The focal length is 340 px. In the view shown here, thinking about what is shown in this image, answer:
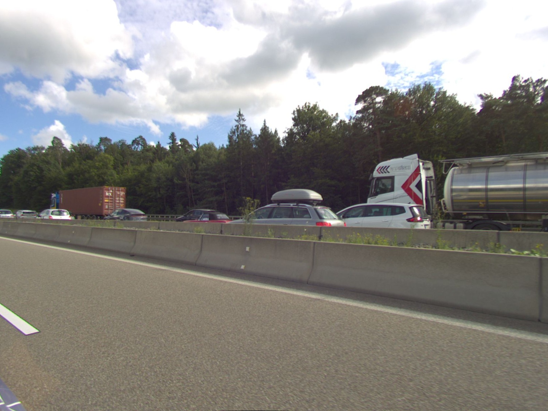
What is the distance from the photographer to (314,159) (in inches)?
2196

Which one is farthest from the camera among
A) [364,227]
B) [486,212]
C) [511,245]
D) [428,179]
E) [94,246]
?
[428,179]

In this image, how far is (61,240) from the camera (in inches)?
592

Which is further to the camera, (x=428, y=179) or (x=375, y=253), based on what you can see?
(x=428, y=179)

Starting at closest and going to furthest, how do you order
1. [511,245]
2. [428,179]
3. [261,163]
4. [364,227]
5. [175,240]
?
1. [511,245]
2. [364,227]
3. [175,240]
4. [428,179]
5. [261,163]

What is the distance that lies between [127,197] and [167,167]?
43.8 m

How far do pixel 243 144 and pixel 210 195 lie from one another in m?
12.0

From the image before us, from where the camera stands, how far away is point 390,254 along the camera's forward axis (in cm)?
587

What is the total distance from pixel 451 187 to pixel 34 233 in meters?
20.8

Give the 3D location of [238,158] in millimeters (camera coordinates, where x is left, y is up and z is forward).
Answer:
(7046, 9010, 67469)

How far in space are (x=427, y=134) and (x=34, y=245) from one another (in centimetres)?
4743

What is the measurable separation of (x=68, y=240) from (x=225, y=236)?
993 cm

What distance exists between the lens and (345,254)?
6363 mm

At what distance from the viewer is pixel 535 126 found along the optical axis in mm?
36563

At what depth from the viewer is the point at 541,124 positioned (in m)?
35.6

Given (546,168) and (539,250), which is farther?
(546,168)

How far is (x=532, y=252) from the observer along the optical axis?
509cm

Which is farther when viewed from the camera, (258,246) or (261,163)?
(261,163)

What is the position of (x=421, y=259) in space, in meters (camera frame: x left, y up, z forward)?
(-2.35, -0.83, 5.57)

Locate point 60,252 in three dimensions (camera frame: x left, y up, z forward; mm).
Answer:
(7713, -1650, 11950)

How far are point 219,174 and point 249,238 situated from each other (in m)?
62.1

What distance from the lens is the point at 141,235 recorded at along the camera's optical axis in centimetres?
1093

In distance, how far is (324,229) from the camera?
321 inches
